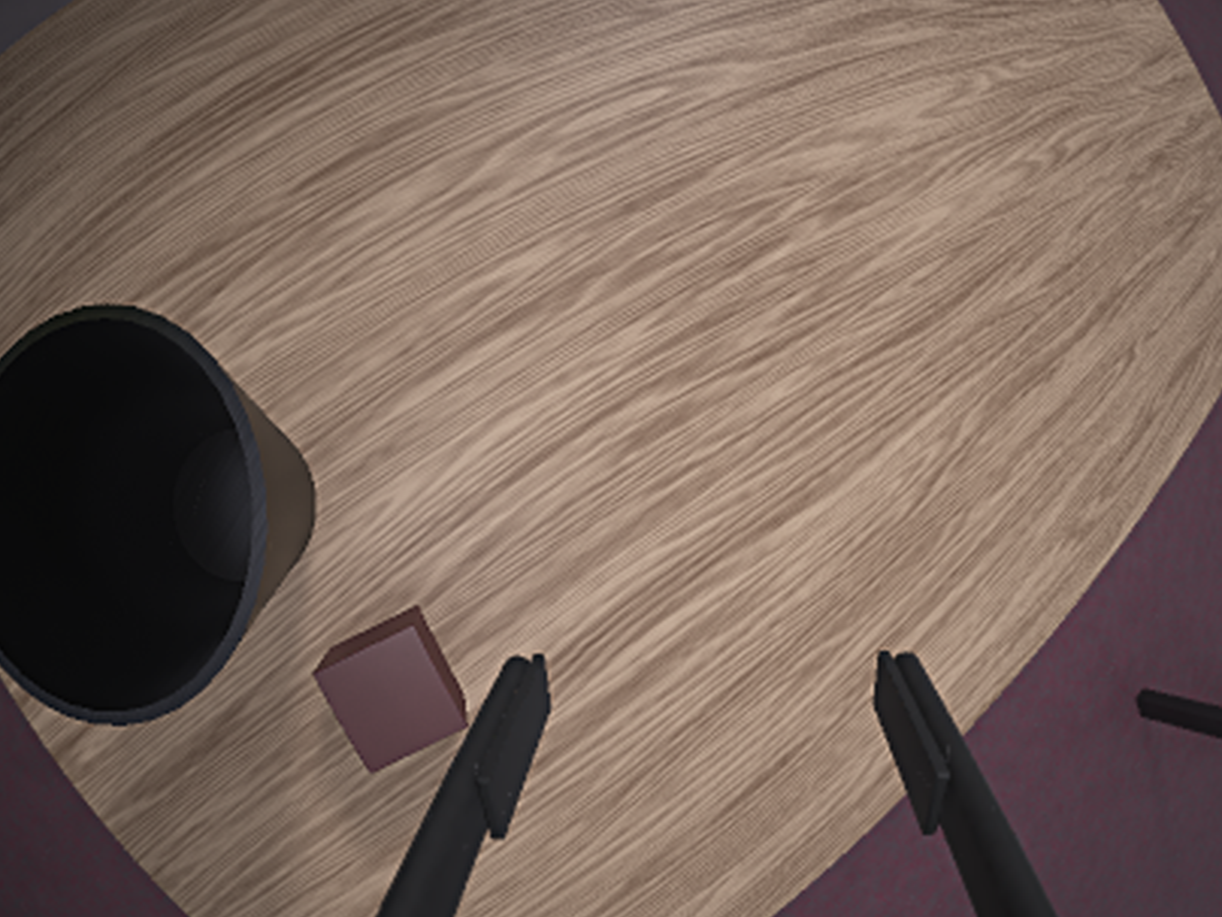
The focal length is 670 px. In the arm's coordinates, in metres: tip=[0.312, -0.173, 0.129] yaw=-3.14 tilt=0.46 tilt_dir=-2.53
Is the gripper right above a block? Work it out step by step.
Block: pixel (391, 691)
Spot straight below the gripper: (577, 588)
Offset right in the picture ≈ -0.068 m
Offset up in the picture ≈ -0.024 m
Picture right, in the arm's axes = (cos(yaw), sin(yaw)) = (cos(-3.14), sin(-3.14)) = (-1.000, -0.002)
Picture up, in the arm's axes = (-sin(yaw), cos(yaw)) = (0.002, -1.000)
Move = offset right × picture right + offset up × picture up = -0.068 × (-1.000, -0.002) + (-0.024) × (0.002, -1.000) = (0.068, 0.024) m
Target = tip + move = (0.312, -0.173) + (0.068, 0.024) = (0.380, -0.149) m
Distance to move = √(0.068² + 0.024²) = 0.072 m
Lined up (within 0.02 m)? 0.072 ≥ 0.02, so no
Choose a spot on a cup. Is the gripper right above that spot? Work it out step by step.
Cup: pixel (119, 512)
Spot straight below the gripper: (577, 588)
Offset right in the picture ≈ -0.156 m
Offset up in the picture ≈ 0.033 m
Picture right, in the arm's axes = (cos(yaw), sin(yaw)) = (cos(-3.14), sin(-3.14)) = (-1.000, -0.002)
Picture up, in the arm's axes = (-sin(yaw), cos(yaw)) = (0.002, -1.000)
Move = offset right × picture right + offset up × picture up = -0.156 × (-1.000, -0.002) + 0.033 × (0.002, -1.000) = (0.156, -0.033) m
Target = tip + move = (0.312, -0.173) + (0.156, -0.033) = (0.468, -0.206) m
Distance to move = √(0.156² + (-0.033)²) = 0.159 m
Lined up (within 0.02 m)? 0.159 ≥ 0.02, so no
